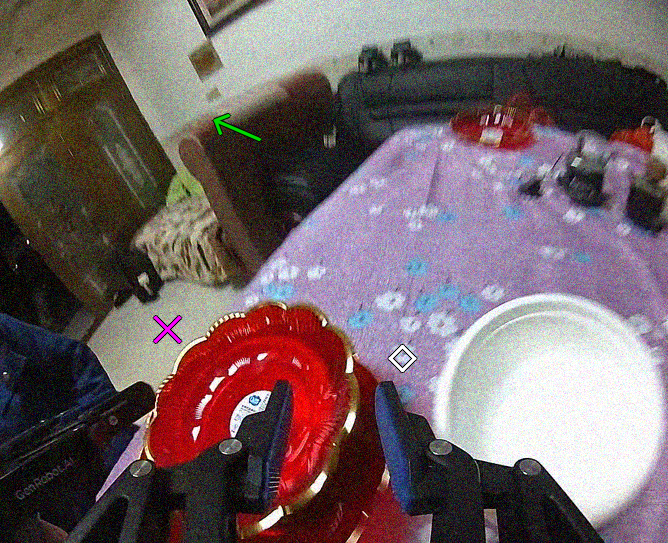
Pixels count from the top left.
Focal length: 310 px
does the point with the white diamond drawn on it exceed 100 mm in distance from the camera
yes
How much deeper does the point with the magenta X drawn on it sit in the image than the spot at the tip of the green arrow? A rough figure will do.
646 mm
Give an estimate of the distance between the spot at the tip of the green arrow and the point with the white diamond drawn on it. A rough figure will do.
1267 mm
